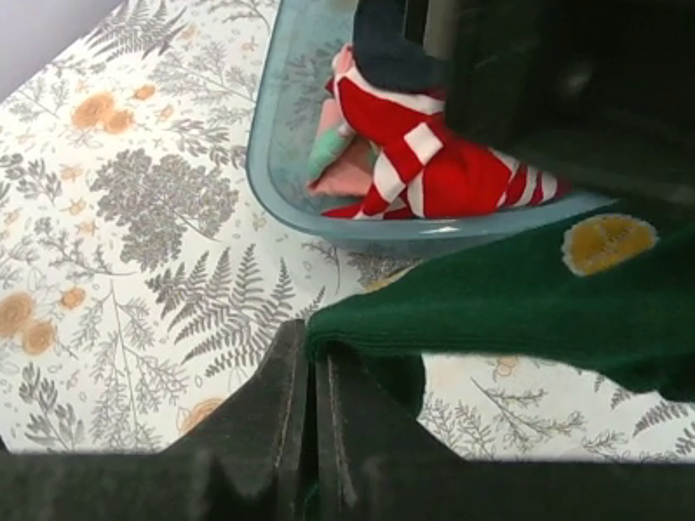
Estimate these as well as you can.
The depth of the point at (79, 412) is 47 cm.
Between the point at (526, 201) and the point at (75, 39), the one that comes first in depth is the point at (526, 201).
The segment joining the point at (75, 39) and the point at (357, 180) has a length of 48 cm.
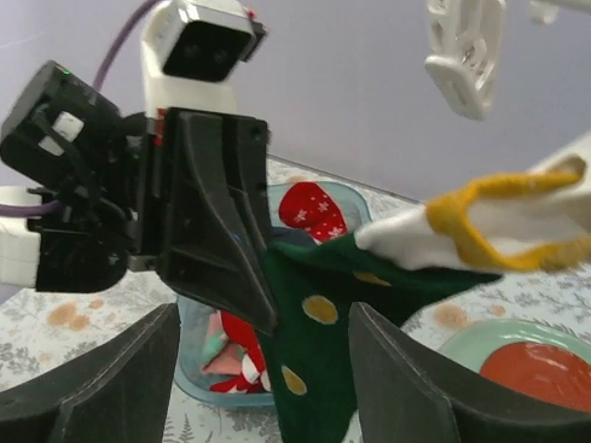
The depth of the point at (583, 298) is 59 cm.
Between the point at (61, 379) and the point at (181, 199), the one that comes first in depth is the point at (61, 379).
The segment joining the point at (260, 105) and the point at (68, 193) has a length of 65 cm.
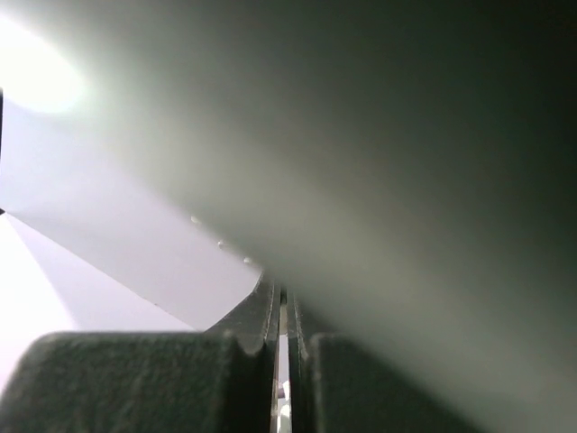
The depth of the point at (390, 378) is 3 cm.
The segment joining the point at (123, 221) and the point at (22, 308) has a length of 28 cm.
